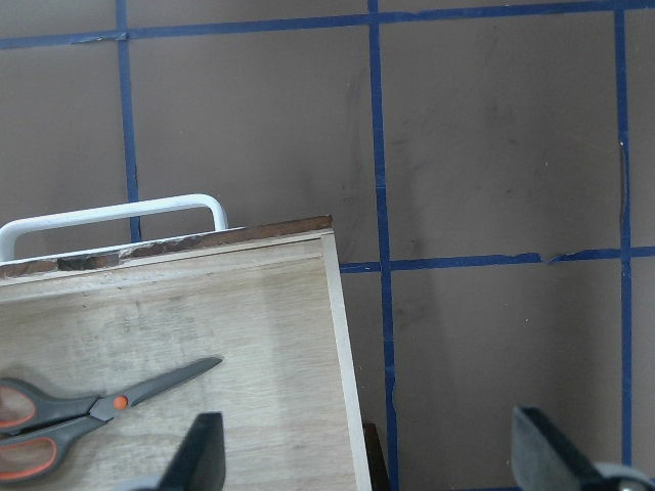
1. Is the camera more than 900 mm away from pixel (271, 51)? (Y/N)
N
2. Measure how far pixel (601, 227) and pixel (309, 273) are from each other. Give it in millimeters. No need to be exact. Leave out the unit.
303
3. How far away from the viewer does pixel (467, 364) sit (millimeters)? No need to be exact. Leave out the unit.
471
